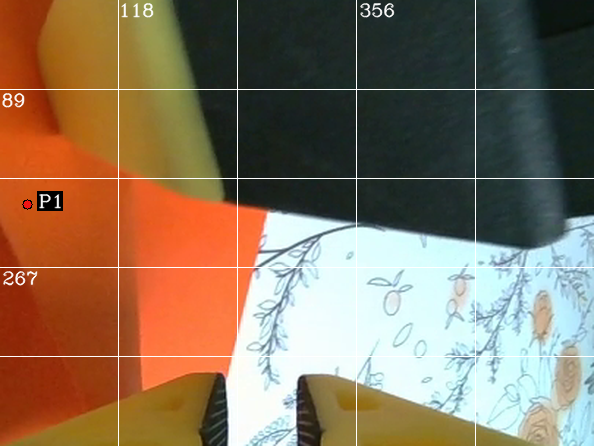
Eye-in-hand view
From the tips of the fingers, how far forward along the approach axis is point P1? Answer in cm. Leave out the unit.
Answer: 1.2
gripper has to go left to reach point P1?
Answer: Yes.
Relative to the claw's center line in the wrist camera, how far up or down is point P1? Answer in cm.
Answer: up: 3.0
